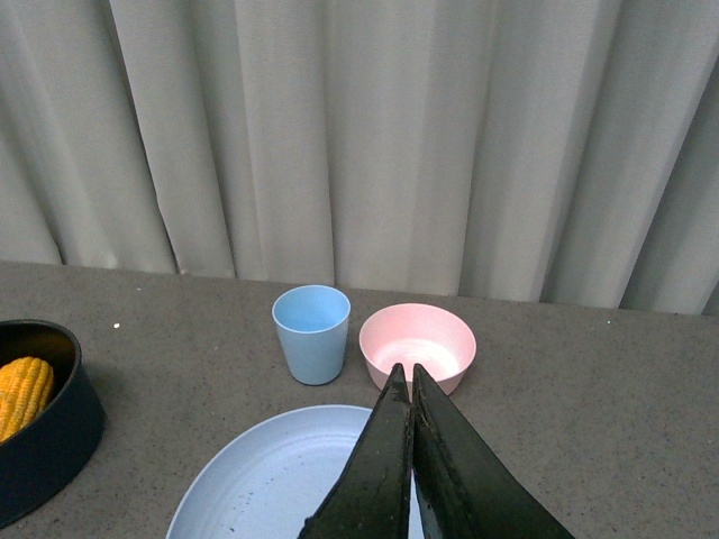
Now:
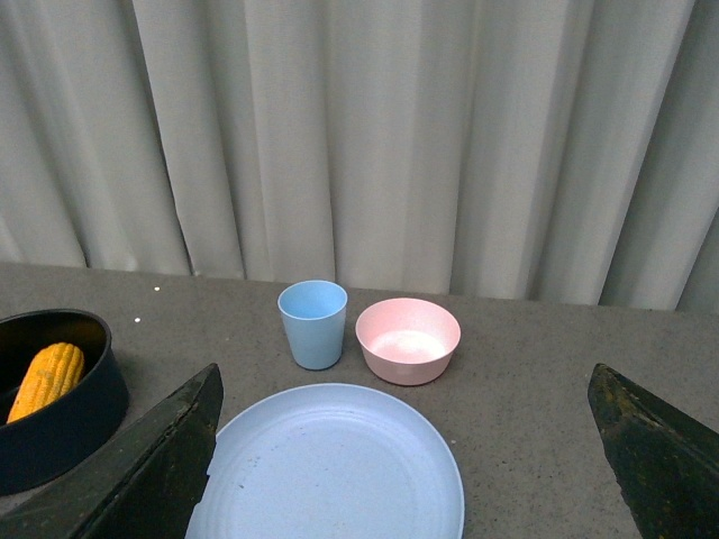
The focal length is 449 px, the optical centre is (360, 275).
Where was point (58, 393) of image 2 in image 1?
[21, 419]
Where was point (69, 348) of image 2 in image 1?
[35, 364]
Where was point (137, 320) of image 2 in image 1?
[116, 326]
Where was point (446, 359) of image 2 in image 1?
[460, 375]
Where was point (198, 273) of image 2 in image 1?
[184, 271]
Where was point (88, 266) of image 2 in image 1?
[63, 263]
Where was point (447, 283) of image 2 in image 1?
[456, 284]
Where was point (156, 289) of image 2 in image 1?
[138, 289]
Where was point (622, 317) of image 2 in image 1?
[646, 322]
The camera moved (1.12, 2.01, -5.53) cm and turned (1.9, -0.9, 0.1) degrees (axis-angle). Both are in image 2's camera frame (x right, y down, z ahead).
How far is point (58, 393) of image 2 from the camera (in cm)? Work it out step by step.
Same point in image 1: (21, 419)
Lens distortion: small
Corrected for the turn = (21, 419) rotated by (-1.9, 0.9, -0.1) degrees = (28, 434)
Shift in y = 434 - 393 = 41 px
Pixels from centre = 434 - 275 = 159 px
Depth = (focal length · move down - pixels from centre · move ahead) / shift = (449 · 2.01 - 159 · (-5.53)) / 41 = (902.49 - (-879.27)) / 41 = 1781.76 / 41 = 43.5 cm
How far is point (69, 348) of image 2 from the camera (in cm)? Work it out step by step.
Same point in image 1: (35, 364)
Lens distortion: small
Corrected for the turn = (35, 364) rotated by (-1.9, 0.9, -0.1) degrees = (44, 379)
Shift in y = 379 - 348 = 31 px
Pixels from centre = 379 - 275 = 104 px
Depth = (focal length · move down - pixels from centre · move ahead) / shift = (449 · 2.01 - 104 · (-5.53)) / 31 = (902.49 - (-575.12)) / 31 = 1477.61 / 31 = 47.7 cm
